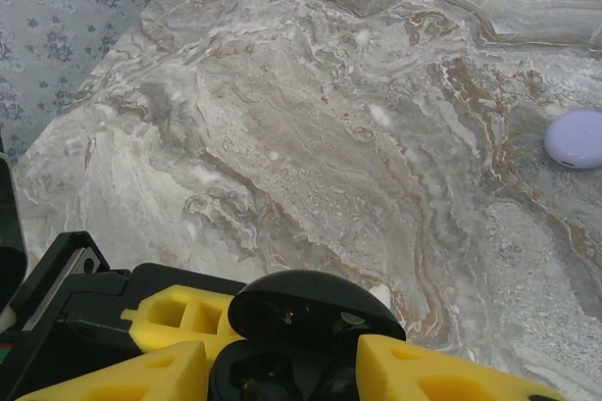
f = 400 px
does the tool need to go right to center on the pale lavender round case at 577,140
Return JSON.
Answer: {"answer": true}
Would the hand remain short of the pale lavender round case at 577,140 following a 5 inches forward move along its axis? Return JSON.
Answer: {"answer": true}
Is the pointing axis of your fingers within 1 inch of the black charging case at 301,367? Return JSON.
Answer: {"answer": true}
